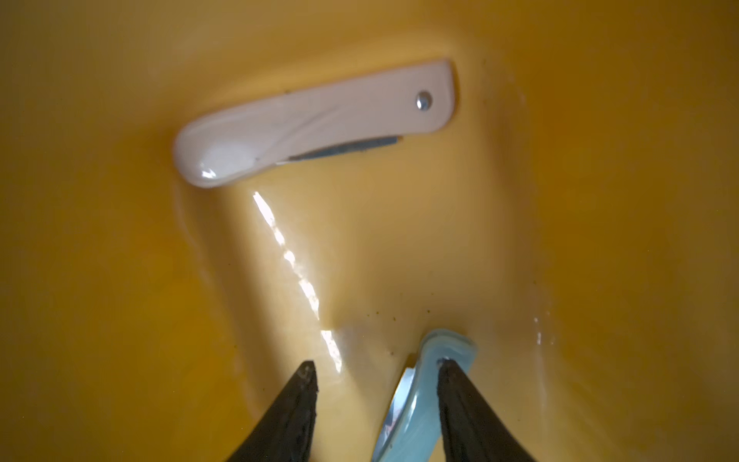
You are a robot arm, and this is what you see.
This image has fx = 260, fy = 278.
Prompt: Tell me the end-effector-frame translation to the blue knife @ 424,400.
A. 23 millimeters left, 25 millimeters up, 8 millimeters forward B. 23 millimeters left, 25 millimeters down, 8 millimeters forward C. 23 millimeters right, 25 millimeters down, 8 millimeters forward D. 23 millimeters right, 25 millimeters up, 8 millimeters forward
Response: C

